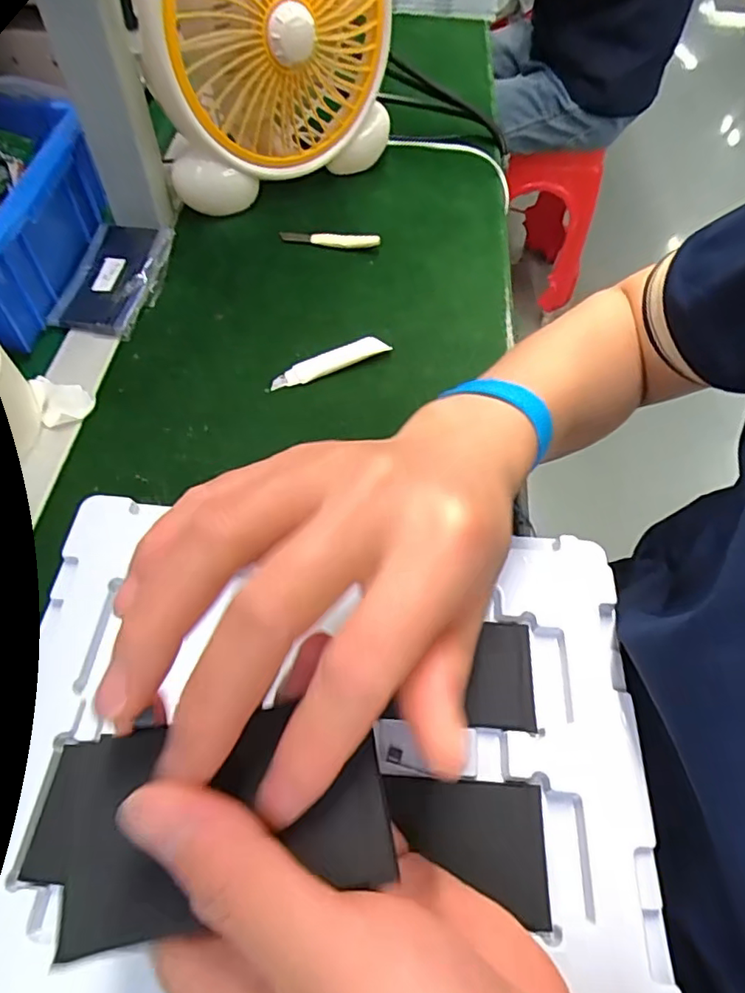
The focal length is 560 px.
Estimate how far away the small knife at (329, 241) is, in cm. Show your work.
Edge pixels: (280, 239), (380, 243)
Real size across the line of sight ≈ 8.8 cm
Size in pixels = √((380 − 280)² + (243 − 239)²) = 100 px
Depth = focal length × real size / size in pixels = 560 × 8.8 / 100 = 49.3 cm
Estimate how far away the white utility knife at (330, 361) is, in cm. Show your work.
Edge pixels: (269, 388), (384, 342)
Real size across the line of sight ≈ 9.1 cm
Size in pixels = √((384 − 269)² + (388 − 342)²) = 124 px
Depth = focal length × real size / size in pixels = 560 × 9.1 / 124 = 41.1 cm
